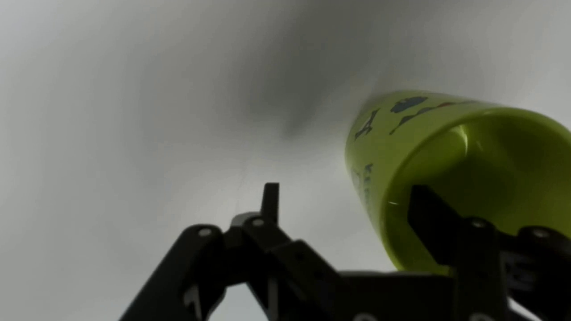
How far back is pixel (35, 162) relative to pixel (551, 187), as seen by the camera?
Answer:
82 mm
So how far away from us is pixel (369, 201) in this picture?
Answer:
148 mm
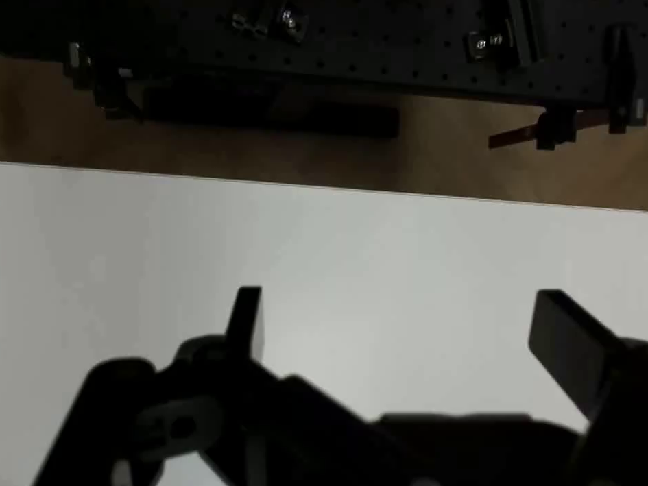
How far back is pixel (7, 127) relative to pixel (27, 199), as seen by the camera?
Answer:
662 mm
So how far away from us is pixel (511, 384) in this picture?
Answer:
565 mm
